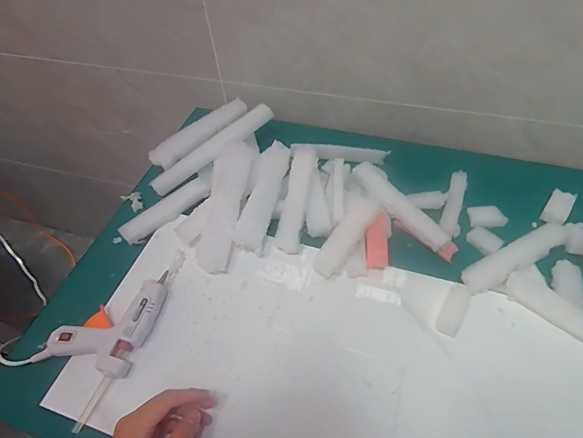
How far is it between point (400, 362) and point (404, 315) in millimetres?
61

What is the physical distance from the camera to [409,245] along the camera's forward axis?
56.3cm

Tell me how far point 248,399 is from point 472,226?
0.39 metres

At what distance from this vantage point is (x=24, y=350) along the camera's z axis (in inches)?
19.22

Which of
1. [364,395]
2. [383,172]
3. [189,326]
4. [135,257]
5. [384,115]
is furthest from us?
[384,115]

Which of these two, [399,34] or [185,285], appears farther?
[399,34]

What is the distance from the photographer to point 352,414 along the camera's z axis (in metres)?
0.42

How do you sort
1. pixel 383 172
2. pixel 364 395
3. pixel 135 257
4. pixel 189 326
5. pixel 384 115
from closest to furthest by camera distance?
1. pixel 364 395
2. pixel 189 326
3. pixel 135 257
4. pixel 383 172
5. pixel 384 115

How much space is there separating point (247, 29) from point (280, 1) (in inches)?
3.26

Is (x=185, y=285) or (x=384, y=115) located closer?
(x=185, y=285)

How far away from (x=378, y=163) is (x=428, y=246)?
0.19 metres

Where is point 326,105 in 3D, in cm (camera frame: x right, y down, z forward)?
(6.4, -20.9, 71.5)

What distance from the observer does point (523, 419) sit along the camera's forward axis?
0.41 meters

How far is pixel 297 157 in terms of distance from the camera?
1.973ft

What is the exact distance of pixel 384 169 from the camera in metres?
0.66

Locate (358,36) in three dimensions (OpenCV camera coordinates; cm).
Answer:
(11.0, -30.1, 63.7)

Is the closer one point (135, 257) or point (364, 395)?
point (364, 395)

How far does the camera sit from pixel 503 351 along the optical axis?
45.7 cm

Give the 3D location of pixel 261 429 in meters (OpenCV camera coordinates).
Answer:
(-0.033, 0.230, 0.423)

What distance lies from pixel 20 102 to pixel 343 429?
4.182 ft

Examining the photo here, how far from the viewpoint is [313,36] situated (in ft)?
2.16

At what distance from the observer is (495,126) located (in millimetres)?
660

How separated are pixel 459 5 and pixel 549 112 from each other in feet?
0.73
